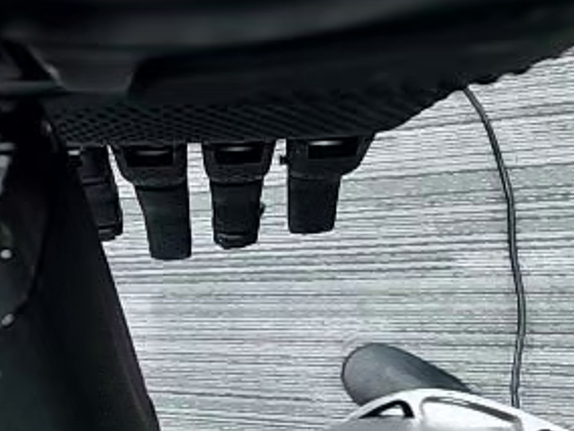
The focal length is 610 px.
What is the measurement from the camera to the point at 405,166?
0.611 meters

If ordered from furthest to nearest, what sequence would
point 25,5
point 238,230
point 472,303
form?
point 472,303 → point 238,230 → point 25,5

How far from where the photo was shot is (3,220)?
2.00 inches

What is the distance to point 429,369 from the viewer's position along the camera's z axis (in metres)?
0.568

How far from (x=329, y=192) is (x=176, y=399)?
50.4cm

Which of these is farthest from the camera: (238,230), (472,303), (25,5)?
(472,303)

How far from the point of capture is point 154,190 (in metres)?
0.146

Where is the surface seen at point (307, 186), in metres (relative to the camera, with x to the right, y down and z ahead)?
(0.004, -0.007, 0.153)

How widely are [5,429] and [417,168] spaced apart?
577 mm

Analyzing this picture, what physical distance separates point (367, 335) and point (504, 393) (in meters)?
0.123

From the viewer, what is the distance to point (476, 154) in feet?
1.983

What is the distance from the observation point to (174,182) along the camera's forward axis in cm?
14.6

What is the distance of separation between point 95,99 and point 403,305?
1.784ft

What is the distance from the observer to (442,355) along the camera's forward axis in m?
0.576

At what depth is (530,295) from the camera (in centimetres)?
57.6

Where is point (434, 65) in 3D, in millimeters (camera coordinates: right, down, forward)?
(15, -16, 71)

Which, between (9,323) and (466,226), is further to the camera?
(466,226)

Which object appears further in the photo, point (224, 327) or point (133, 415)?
point (224, 327)

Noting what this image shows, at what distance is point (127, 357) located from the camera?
69 mm

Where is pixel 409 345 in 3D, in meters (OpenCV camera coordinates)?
(0.110, 0.120, 0.581)

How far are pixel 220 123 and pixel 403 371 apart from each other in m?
0.514

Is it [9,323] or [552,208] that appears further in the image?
[552,208]

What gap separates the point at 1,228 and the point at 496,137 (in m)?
0.596
